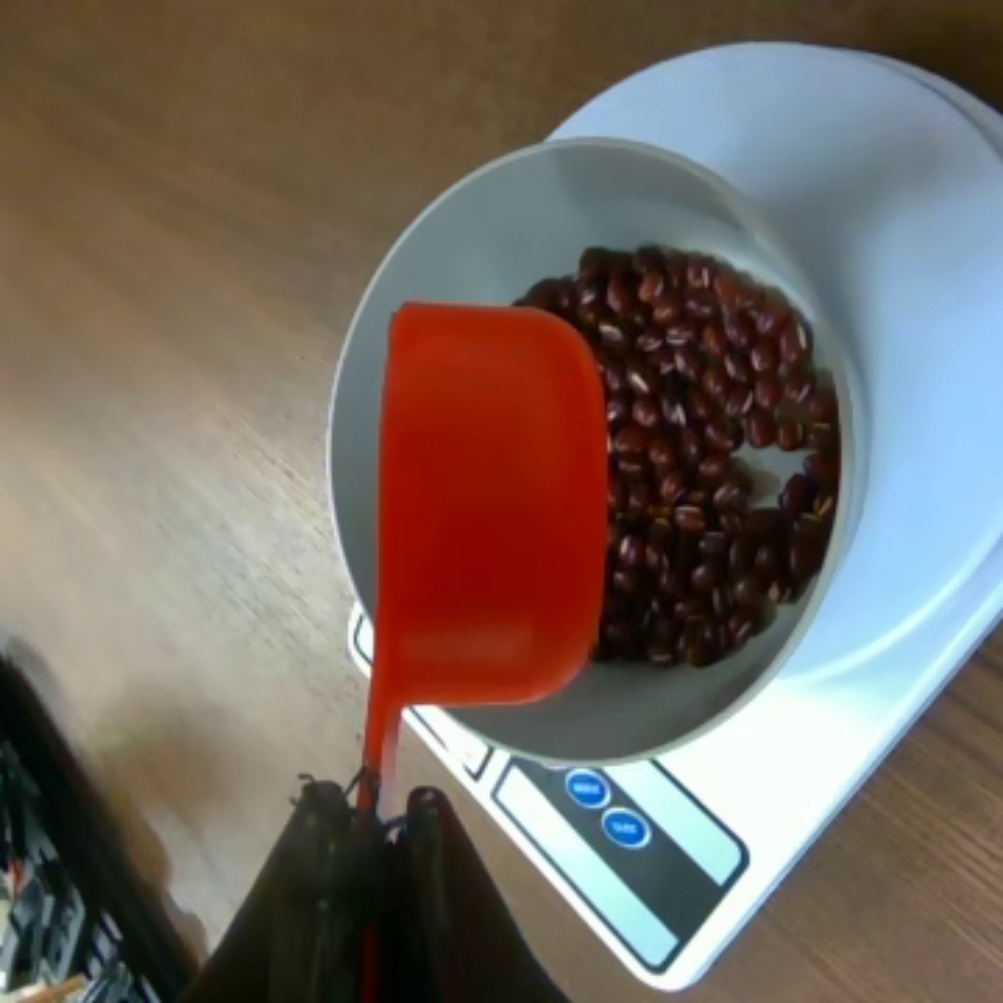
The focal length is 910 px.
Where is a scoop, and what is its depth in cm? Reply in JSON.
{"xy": [494, 433], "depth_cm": 10.1}
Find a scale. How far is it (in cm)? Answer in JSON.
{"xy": [915, 199], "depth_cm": 16.8}
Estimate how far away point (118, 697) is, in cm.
47.6
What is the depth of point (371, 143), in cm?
32.4
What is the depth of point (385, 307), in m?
0.206
